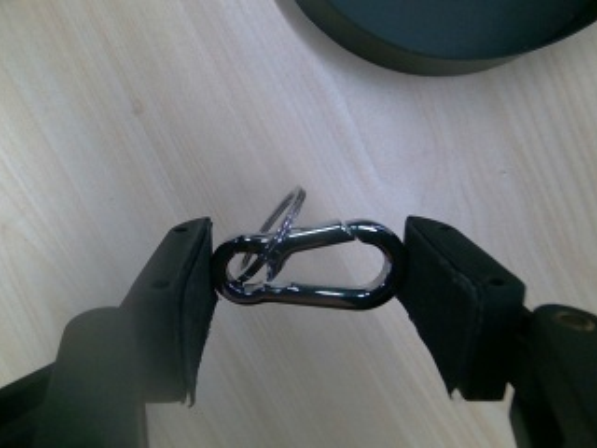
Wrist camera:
Find a shiny metal carabiner and give the pixel. (299,297)
Along the viewing direction, how far away is the spot at pixel (45,152)? Roughly 0.172 metres
